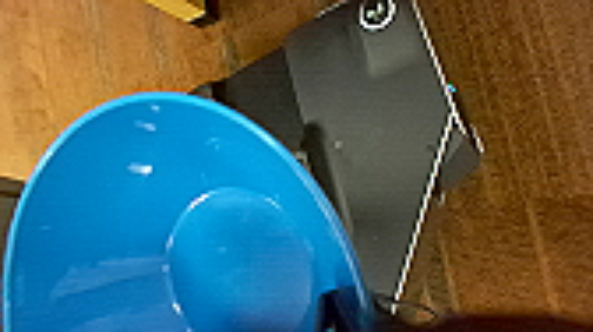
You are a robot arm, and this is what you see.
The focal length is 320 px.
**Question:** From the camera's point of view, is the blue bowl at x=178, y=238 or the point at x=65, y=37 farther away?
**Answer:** The point at x=65, y=37 is further.

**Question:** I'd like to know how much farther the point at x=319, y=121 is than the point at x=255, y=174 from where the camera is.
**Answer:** Something like 37.4 centimeters.

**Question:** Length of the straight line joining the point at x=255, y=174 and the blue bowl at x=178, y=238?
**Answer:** I'd say 7.7 centimeters.

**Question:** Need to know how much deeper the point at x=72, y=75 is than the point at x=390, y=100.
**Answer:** The point at x=72, y=75 is 89.0 centimeters farther back.

